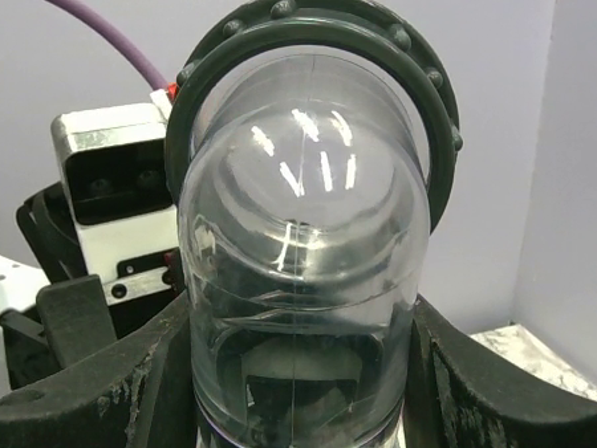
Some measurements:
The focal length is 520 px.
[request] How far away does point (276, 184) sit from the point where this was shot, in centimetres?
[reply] 8.7 centimeters
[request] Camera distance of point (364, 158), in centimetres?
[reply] 8.8 centimeters
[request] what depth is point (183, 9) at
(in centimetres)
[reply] 63.5 centimeters
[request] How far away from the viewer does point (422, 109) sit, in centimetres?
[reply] 10.5 centimeters
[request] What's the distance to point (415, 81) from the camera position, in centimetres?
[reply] 10.3 centimeters
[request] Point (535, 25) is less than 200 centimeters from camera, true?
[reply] yes
